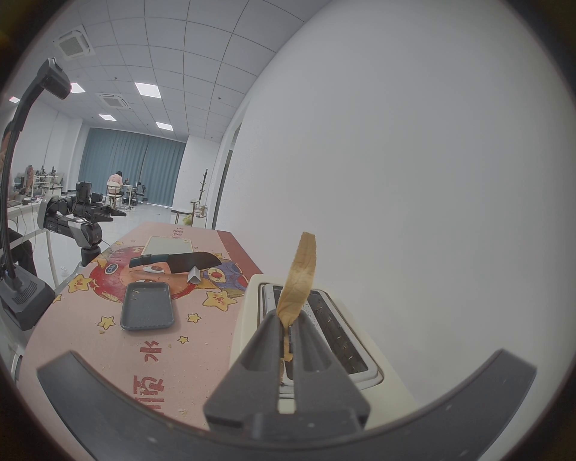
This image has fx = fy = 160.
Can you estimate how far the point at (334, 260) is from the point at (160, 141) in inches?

about 272.6 inches

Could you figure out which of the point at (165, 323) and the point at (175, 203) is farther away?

the point at (175, 203)

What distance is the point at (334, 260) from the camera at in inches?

about 12.8 inches

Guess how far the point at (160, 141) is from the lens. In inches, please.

about 165.3 inches

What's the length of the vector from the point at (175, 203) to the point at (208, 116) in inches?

about 116.7 inches

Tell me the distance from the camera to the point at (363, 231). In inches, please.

about 11.0 inches

